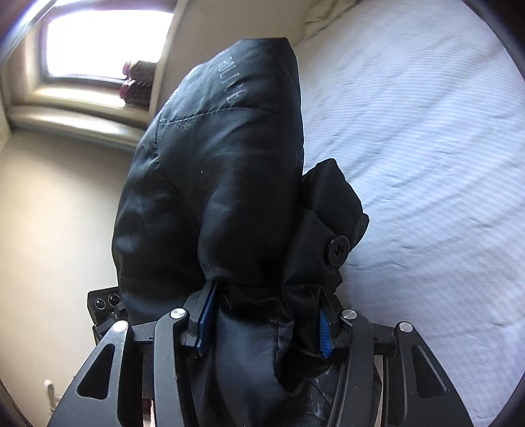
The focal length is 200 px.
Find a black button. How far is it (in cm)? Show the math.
Position in the image: (338, 248)
Endpoints: (330, 265), (344, 236)
Size in pixels = sqrt((344 - 330)^2 + (265 - 236)^2) = 32 px
Actual size: about 1.5 cm
Distance = focal length * actual size / size in pixels = 200 * 1.5 / 32 = 9.4 cm
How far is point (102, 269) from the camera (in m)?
0.899
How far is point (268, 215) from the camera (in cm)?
8.9
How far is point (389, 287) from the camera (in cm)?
12.2
